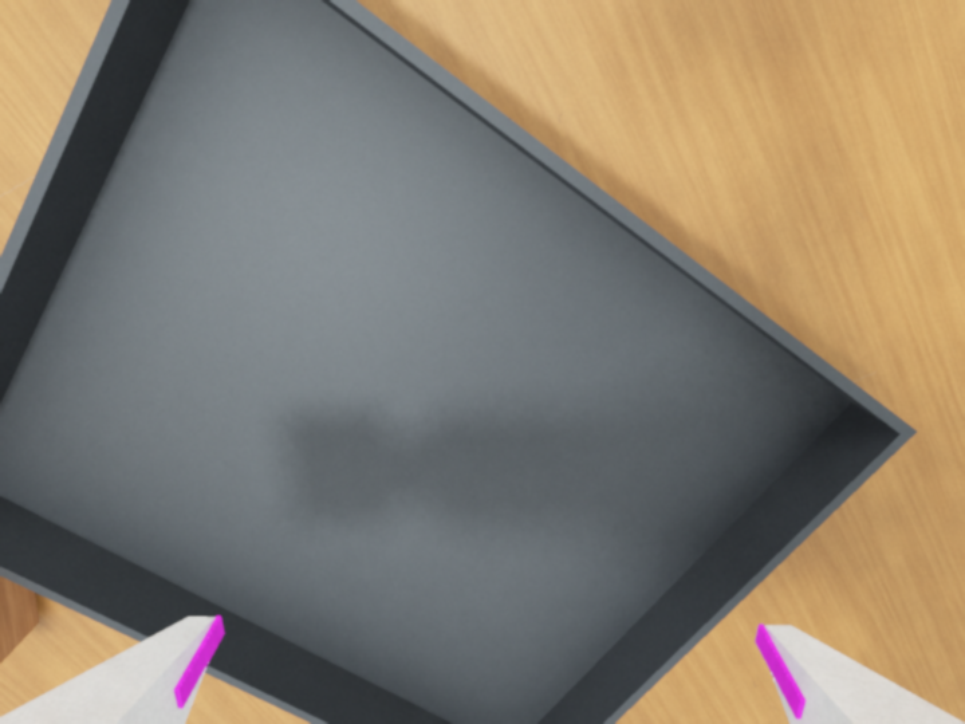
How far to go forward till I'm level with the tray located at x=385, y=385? 2.6 in
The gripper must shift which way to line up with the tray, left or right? Left
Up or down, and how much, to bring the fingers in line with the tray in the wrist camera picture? 1.0 in up
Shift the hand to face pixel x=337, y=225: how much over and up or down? 1.6 in to the left, then 2.8 in up
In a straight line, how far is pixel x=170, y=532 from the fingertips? 4.8 in
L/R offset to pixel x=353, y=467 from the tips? 1.6 in to the left
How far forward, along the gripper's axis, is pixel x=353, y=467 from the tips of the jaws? 2.6 in
